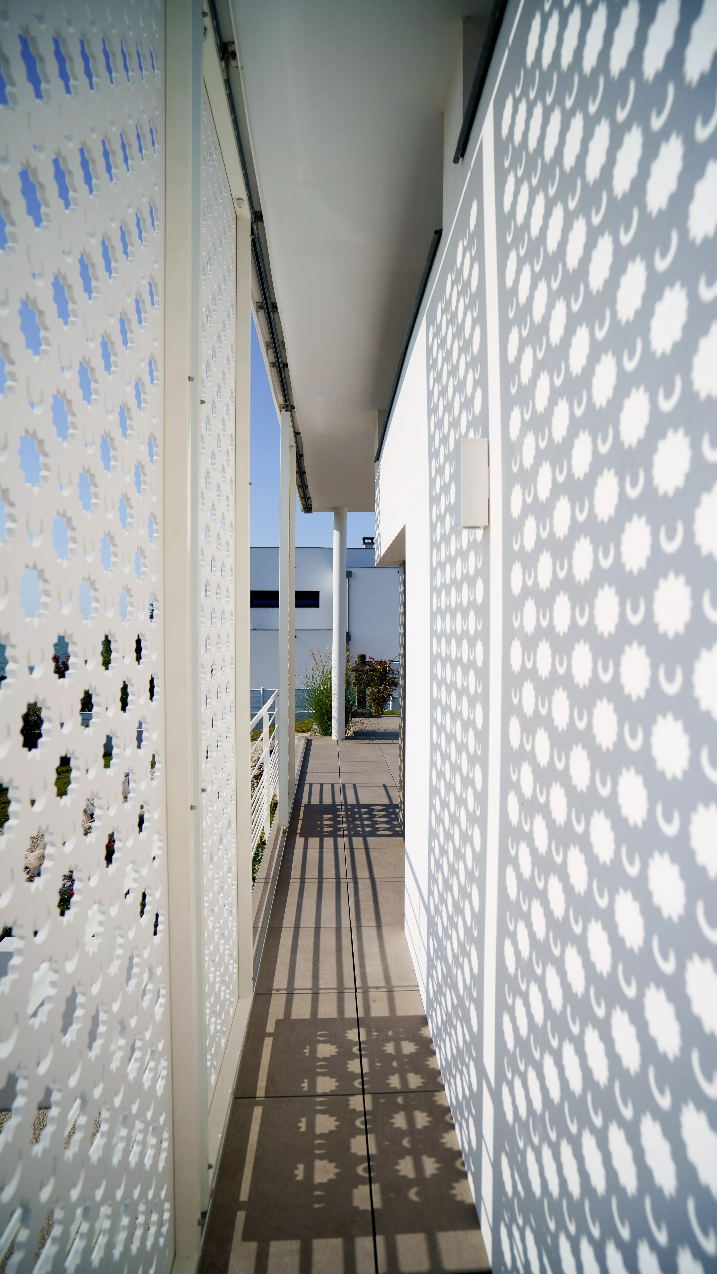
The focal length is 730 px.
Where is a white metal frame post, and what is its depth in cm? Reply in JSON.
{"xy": [241, 605], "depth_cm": 220.9}
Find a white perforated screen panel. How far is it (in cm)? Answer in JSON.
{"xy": [214, 603], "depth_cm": 187.5}
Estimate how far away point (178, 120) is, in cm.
146.0
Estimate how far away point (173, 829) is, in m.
1.50
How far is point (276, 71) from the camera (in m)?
1.93
